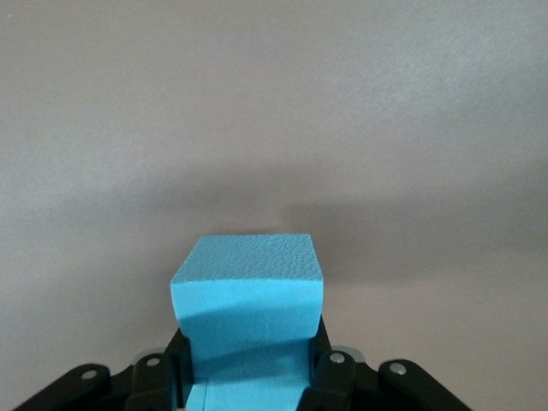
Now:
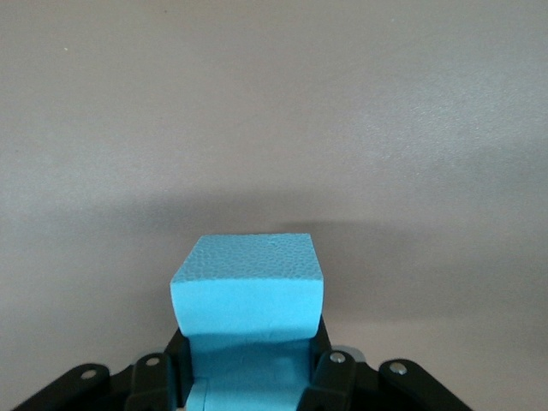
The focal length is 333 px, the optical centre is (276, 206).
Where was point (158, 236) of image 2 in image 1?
[139, 194]
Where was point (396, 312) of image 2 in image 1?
[377, 232]
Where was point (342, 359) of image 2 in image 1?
on the gripper
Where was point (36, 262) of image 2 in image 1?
[28, 237]
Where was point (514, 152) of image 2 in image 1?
[475, 56]
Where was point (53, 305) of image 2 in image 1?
[53, 275]
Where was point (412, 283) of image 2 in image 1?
[389, 202]
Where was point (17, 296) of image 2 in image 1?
[18, 272]
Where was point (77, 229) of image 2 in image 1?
[61, 199]
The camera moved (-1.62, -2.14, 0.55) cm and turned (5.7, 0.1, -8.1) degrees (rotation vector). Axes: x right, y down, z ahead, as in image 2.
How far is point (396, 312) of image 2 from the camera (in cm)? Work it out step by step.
Match in image 1: (377, 232)
Lens distortion: small
Without the rotation = (377, 232) rotated by (-5.7, -0.1, 8.1) degrees = (371, 280)
Shift in y = 280 - 312 = -32 px
Pixels from centre = 280 - 206 = 74 px
Depth = (focal length · move down - pixels from centre · move ahead) / shift = (333 · (-2.14) - 74 · 0.55) / (-32) = (-712.62 - 40.7) / (-32) = -753.32 / (-32) = 23.5 cm
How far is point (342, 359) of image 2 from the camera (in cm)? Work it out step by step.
Match in image 1: it moves with the camera, so can't triangulate
Depth by eye ≈ 11.3 cm
